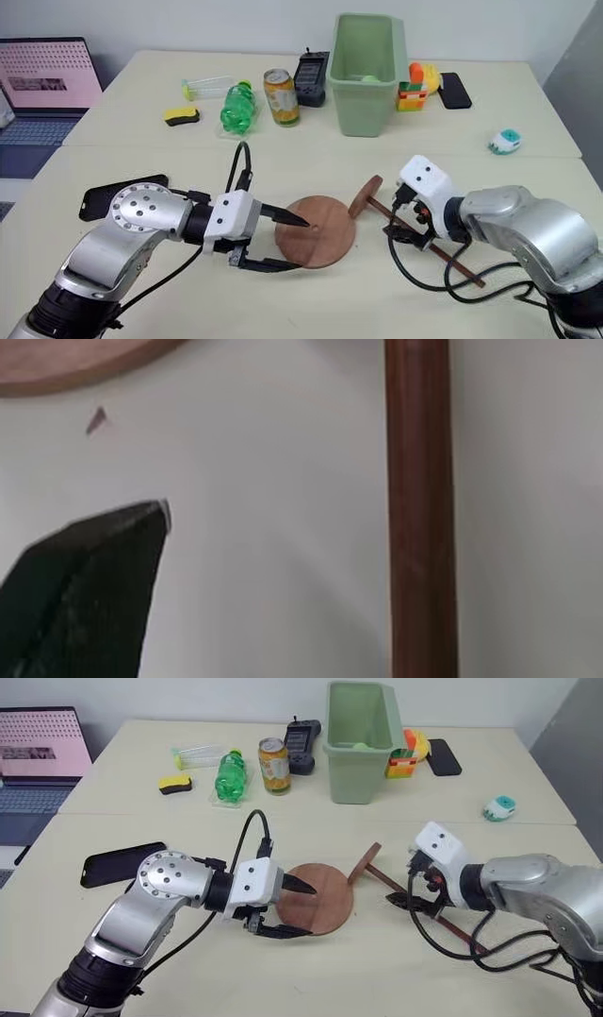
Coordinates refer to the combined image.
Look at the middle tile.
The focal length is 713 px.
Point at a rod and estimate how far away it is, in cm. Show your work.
Location: (422, 566)
Opposite edges: (389, 539), (454, 537)
Size in pixels = √((454 − 389)² + (539 − 537)²) = 65 px
Physical size ≈ 1.1 cm
Distance from the camera = focal length × physical size ÷ size in pixels = 713 × 1.1 ÷ 65 = 12.1 cm
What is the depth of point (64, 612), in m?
0.067
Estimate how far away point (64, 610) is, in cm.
6.7
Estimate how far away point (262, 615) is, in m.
0.158
